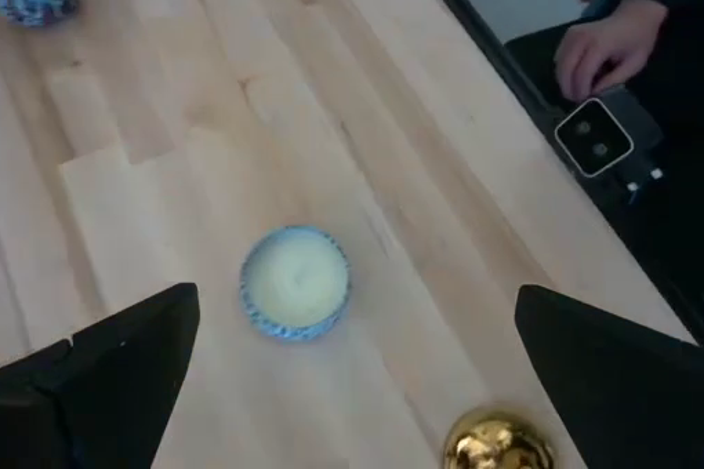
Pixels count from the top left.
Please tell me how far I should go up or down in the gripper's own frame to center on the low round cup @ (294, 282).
0.059 m down
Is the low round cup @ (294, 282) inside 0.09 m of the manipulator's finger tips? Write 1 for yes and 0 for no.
0
